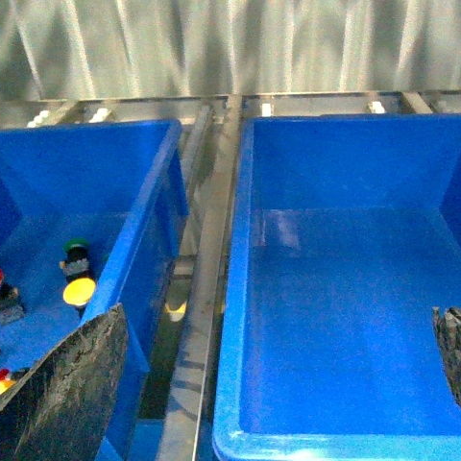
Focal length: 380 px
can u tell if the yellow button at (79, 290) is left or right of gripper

Left

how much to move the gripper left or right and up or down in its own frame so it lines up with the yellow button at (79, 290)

Left: 0.221 m, then down: 0.231 m

